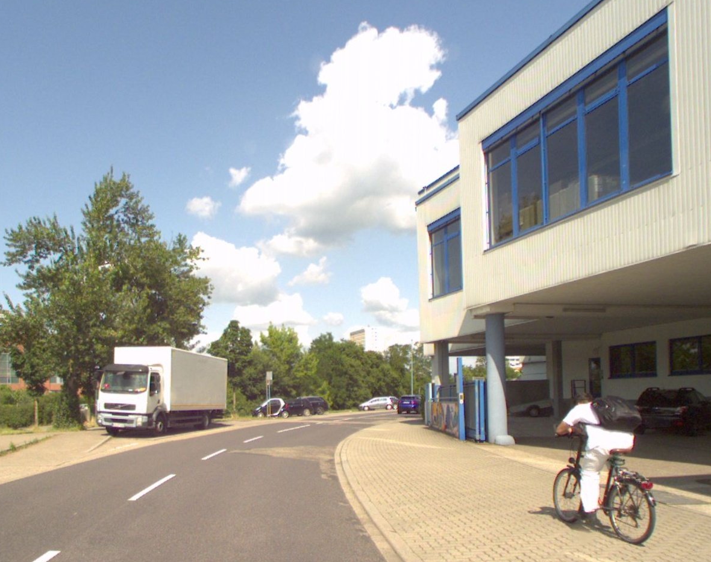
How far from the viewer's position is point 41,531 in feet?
18.9

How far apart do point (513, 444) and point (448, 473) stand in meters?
7.41

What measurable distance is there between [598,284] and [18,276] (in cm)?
2481

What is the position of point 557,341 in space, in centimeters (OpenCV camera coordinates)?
(926, 301, 3033)

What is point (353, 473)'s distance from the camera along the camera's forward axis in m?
12.1

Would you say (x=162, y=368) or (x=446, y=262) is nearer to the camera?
(x=162, y=368)

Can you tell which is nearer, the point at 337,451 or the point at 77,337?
the point at 337,451

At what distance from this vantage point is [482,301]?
1942cm

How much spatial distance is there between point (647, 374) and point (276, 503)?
24.2m

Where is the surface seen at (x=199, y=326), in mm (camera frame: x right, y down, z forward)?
(-8007, 2167, 28992)

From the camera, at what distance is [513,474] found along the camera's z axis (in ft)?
38.4

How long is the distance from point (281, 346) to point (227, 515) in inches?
2389

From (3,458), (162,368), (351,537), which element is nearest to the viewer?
(351,537)

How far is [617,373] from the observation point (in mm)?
31126

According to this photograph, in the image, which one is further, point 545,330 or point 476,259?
point 545,330

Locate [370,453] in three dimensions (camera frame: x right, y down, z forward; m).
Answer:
(0.37, 4.83, 16.56)

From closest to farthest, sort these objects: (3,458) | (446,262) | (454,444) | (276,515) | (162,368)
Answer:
(276,515)
(3,458)
(454,444)
(162,368)
(446,262)

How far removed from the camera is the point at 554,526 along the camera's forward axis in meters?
7.04

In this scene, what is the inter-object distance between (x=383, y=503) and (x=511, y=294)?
10.7 meters

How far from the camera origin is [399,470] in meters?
12.6

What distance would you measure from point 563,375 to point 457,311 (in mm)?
7667

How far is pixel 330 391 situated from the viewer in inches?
3033

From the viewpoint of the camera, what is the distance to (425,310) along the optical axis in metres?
28.4
